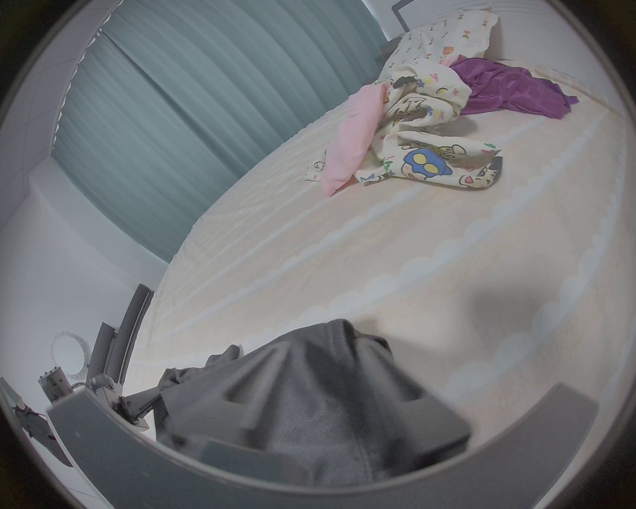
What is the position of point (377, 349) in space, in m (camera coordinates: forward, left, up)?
(0.075, -0.030, -0.046)

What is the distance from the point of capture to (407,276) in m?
0.114

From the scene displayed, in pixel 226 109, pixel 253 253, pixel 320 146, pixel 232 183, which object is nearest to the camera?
pixel 253 253

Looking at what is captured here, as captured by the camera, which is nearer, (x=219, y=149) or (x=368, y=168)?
(x=368, y=168)

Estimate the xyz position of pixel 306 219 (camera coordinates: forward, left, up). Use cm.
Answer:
(23.4, 1.6, 4.9)

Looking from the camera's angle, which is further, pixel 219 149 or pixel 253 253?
pixel 219 149

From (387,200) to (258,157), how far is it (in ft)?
4.783

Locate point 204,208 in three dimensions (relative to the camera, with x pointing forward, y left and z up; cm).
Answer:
(152.8, 115.1, 47.8)

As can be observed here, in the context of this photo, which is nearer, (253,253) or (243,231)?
(253,253)

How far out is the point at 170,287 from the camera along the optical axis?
1.837 feet

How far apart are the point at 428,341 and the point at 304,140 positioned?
2.390ft

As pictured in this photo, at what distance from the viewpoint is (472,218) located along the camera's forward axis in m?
0.103

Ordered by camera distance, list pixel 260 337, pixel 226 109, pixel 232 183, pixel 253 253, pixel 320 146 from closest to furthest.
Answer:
pixel 260 337
pixel 253 253
pixel 320 146
pixel 226 109
pixel 232 183

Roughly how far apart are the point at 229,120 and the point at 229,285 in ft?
4.684

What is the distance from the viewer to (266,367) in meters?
0.068

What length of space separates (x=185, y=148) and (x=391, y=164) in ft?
5.623

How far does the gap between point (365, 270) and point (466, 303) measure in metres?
0.077

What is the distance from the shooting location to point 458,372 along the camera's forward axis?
0.212ft

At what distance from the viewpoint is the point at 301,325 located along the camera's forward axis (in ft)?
0.463

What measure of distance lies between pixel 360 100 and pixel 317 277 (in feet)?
0.713

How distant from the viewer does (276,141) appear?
120.3 cm

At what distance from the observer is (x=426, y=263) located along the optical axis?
110mm

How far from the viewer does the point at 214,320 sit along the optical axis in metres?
0.227
